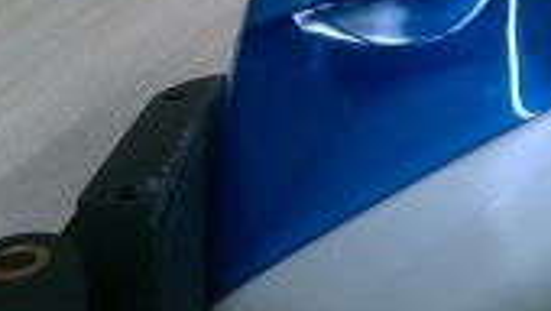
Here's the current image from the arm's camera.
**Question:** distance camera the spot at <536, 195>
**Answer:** 7.2 cm

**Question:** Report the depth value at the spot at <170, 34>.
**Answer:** 15.3 cm

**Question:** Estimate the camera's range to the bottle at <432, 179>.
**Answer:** 7.3 cm

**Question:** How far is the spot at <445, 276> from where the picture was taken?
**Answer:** 7.2 cm

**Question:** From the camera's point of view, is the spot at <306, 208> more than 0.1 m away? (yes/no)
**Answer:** no

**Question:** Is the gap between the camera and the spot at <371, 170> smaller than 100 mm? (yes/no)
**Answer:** yes

